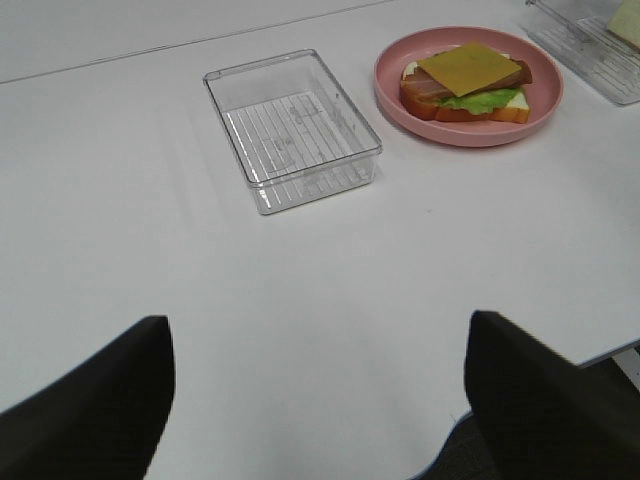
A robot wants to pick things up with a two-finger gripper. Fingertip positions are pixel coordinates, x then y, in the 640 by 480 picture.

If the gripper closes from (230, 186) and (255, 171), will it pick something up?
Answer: Yes

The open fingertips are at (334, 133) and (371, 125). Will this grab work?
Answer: Yes

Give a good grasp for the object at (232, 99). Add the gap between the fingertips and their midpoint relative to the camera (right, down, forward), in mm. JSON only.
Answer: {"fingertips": [[317, 117], [362, 104]], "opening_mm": 55, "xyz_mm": [24, -118, 544]}

